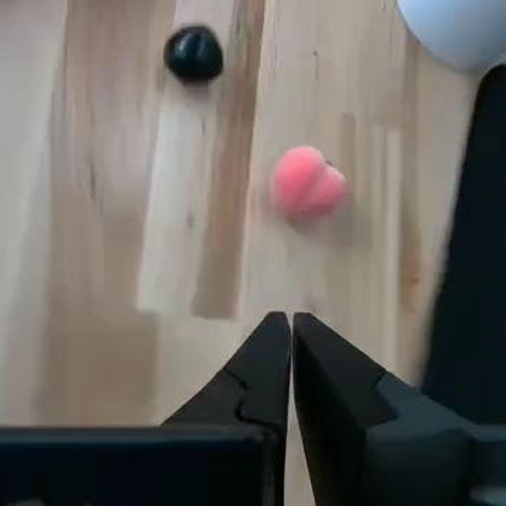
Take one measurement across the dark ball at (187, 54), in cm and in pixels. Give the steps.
True size: about 2.4 cm
Edges: (163, 54), (222, 54)
Size in the image = 222 - 163 = 59 px
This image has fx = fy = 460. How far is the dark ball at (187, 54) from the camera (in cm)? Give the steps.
Depth = focal length * true size / size in the image = 460 * 2.4 / 59 = 18.7 cm
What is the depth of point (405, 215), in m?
0.243
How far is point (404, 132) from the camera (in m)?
0.250
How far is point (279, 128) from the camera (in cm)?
21.8
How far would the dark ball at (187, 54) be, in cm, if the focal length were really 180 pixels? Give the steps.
Depth = focal length * true size / size in the image = 180 * 2.4 / 59 = 7.3 cm
